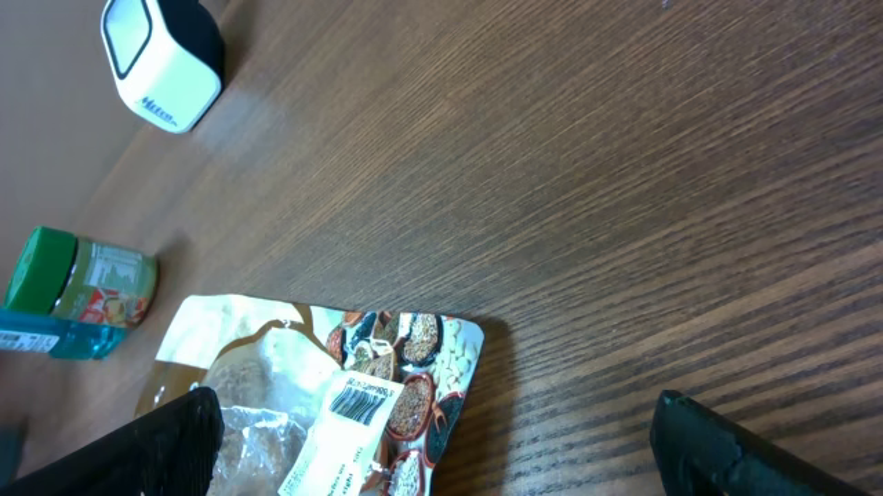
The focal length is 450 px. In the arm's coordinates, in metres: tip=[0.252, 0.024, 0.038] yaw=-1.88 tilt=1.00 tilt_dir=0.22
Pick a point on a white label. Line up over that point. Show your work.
White label: at (329, 470)
Where the gripper would land: (545, 417)
Gap right in the image ≈ -0.066 m
Gap up in the image ≈ -0.017 m
Image right, in the arm's axes = (cos(yaw), sin(yaw)) = (cos(-1.88), sin(-1.88)) = (-0.304, -0.953)
Image up, in the arm's axes = (-sin(yaw), cos(yaw)) = (0.953, -0.304)
Move = gap right × image right + gap up × image up = -0.066 × (-0.304, -0.953) + (-0.017) × (0.953, -0.304) = (0.004, 0.068) m
Target = tip + move = (0.252, 0.024) + (0.004, 0.068) = (0.256, 0.092) m
Distance to move = √(0.004² + 0.068²) = 0.068 m
Lined up already (within 0.02 m)? 0.068 ≥ 0.02, so no
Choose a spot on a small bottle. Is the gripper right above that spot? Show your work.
Small bottle: at (84, 281)
Where the gripper would land: (545, 417)
Gap right in the image ≈ -0.340 m
Gap up in the image ≈ 0.094 m
Image right, in the arm's axes = (cos(yaw), sin(yaw)) = (cos(-1.88), sin(-1.88)) = (-0.304, -0.953)
Image up, in the arm's axes = (-sin(yaw), cos(yaw)) = (0.953, -0.304)
Move = gap right × image right + gap up × image up = -0.340 × (-0.304, -0.953) + 0.094 × (0.953, -0.304) = (0.193, 0.295) m
Target = tip + move = (0.252, 0.024) + (0.193, 0.295) = (0.445, 0.319) m
Distance to move = √(0.193² + 0.295²) = 0.353 m
Lined up (within 0.02 m)? 0.353 ≥ 0.02, so no
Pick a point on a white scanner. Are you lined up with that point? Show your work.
White scanner: at (163, 43)
Where the gripper would land: (545, 417)
Gap right in the image ≈ -0.293 m
Gap up in the image ≈ 0.293 m
Image right, in the arm's axes = (cos(yaw), sin(yaw)) = (cos(-1.88), sin(-1.88)) = (-0.304, -0.953)
Image up, in the arm's axes = (-sin(yaw), cos(yaw)) = (0.953, -0.304)
Move = gap right × image right + gap up × image up = -0.293 × (-0.304, -0.953) + 0.293 × (0.953, -0.304) = (0.368, 0.190) m
Target = tip + move = (0.252, 0.024) + (0.368, 0.190) = (0.620, 0.214) m
Distance to move = √(0.368² + 0.190²) = 0.414 m
Lined up (within 0.02 m)? 0.414 ≥ 0.02, so no
